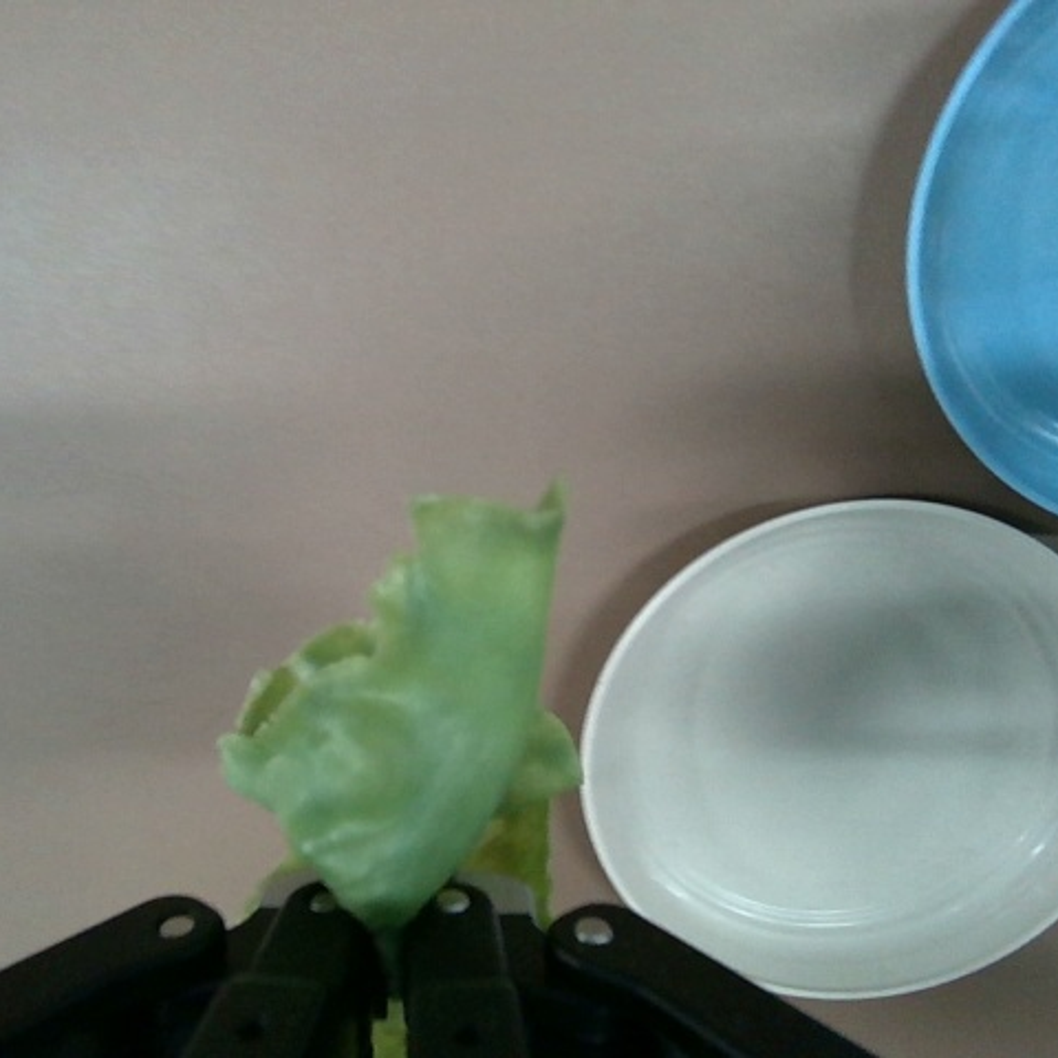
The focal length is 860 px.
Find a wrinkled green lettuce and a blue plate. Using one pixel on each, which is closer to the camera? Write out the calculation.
Wrinkled green lettuce: at (404, 754), depth ≈ 11.8 cm
Blue plate: at (1032, 243), depth ≈ 27.6 cm
Compare the depths: 11.8 < 27.6
Closer: wrinkled green lettuce
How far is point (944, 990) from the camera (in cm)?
35.3
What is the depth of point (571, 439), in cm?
30.8
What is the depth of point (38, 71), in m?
0.288
